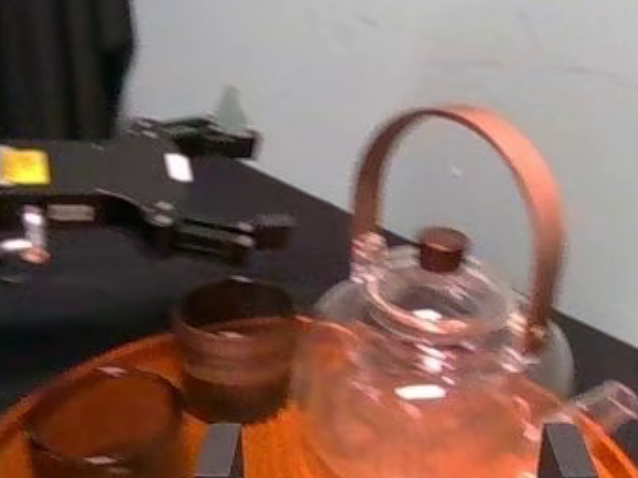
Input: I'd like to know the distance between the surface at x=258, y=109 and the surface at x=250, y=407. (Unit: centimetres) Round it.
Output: 49 cm
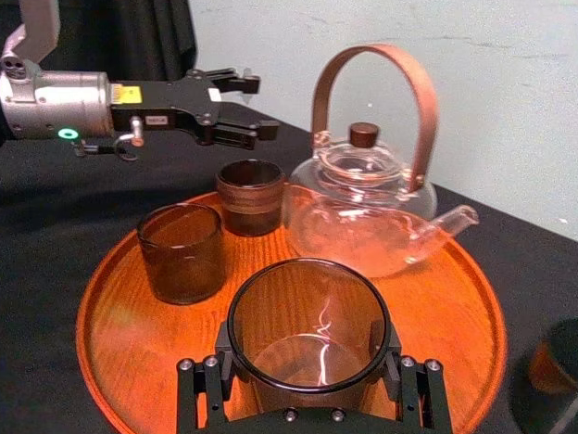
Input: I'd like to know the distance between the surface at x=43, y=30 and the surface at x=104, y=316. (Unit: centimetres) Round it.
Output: 22 cm
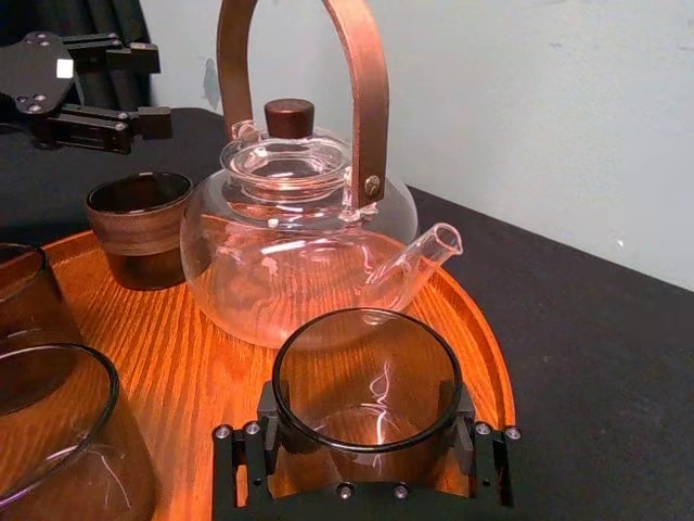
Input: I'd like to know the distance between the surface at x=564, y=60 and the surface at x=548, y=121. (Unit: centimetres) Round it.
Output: 4 cm
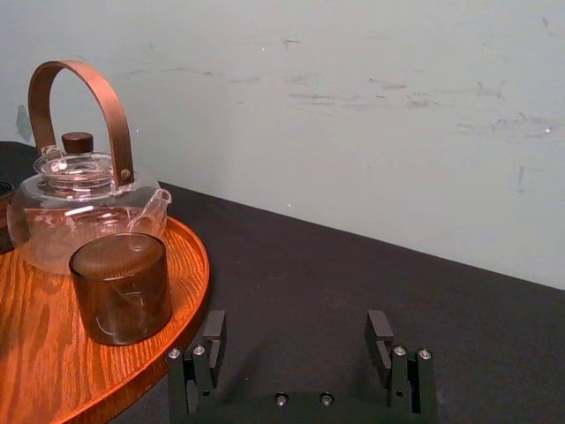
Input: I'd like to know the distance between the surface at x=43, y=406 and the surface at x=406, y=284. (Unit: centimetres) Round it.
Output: 31 cm
